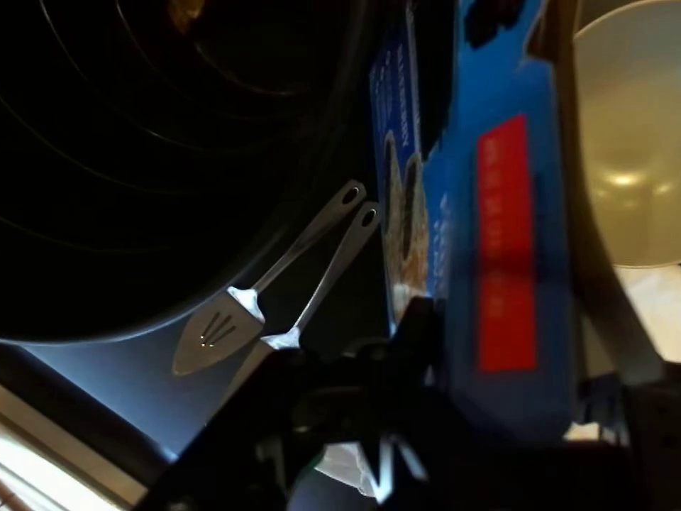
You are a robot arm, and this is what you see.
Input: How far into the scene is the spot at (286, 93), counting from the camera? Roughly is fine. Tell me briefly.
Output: 41 cm from the camera.
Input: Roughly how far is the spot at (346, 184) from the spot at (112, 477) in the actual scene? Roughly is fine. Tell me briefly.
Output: They're about 90 cm apart.
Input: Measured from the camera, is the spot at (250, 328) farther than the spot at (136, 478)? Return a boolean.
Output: false
